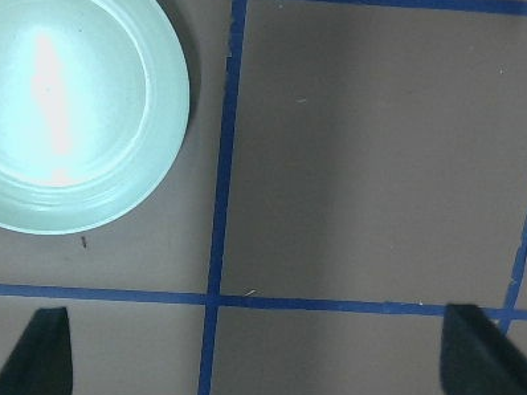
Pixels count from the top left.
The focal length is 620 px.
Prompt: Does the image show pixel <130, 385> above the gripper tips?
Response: no

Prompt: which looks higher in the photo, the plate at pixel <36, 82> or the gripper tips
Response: the plate at pixel <36, 82>

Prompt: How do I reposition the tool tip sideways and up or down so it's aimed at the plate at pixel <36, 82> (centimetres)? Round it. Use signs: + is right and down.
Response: (-14, -4)

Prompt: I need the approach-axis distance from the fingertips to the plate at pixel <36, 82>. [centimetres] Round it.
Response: 27

